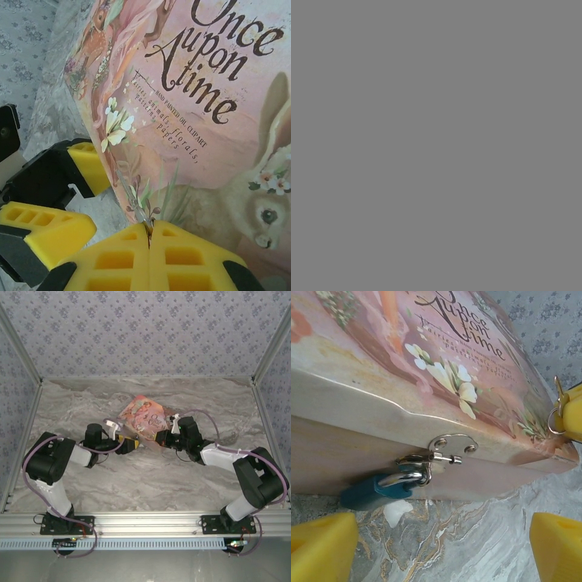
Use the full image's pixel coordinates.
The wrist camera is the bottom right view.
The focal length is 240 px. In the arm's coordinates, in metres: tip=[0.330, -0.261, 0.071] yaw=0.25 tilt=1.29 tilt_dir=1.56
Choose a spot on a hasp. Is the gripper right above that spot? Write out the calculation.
Hasp: at (449, 450)
Spot straight below the gripper: (369, 555)
Error right in the image ≈ -0.008 m (measured in the arm's xy plane; from this camera angle, the point appears right of the landing spot)
Error up in the image ≈ 0.024 m
Image right, in the arm's axes = (cos(yaw), sin(yaw)) = (cos(0.25), sin(0.25)) = (0.969, 0.247)
Image up, in the arm's axes = (-sin(yaw), cos(yaw)) = (-0.247, 0.969)
Move = error right × image right + error up × image up = -0.008 × (0.969, 0.247) + 0.024 × (-0.247, 0.969) = (-0.014, 0.021) m
Goal = tip + move = (0.330, -0.261) + (-0.014, 0.021) = (0.316, -0.240) m
Distance to move = √((-0.014)² + 0.021²) = 0.025 m
Lined up (within 0.02 m)? 0.025 ≥ 0.02, so no
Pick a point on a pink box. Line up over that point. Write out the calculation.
Pink box: at (394, 364)
Spot straight below the gripper: (369, 555)
Error right in the image ≈ -0.045 m (measured in the arm's xy plane; from this camera angle, the point appears right of the landing spot)
Error up in the image ≈ 0.034 m
Image right, in the arm's axes = (cos(yaw), sin(yaw)) = (cos(0.25), sin(0.25)) = (0.969, 0.247)
Image up, in the arm's axes = (-sin(yaw), cos(yaw)) = (-0.247, 0.969)
Move = error right × image right + error up × image up = -0.045 × (0.969, 0.247) + 0.034 × (-0.247, 0.969) = (-0.052, 0.022) m
Goal = tip + move = (0.330, -0.261) + (-0.052, 0.022) = (0.278, -0.239) m
Distance to move = √((-0.052)² + 0.022²) = 0.056 m
Lined up before the move (within 0.02 m)? 0.056 ≥ 0.02, so no
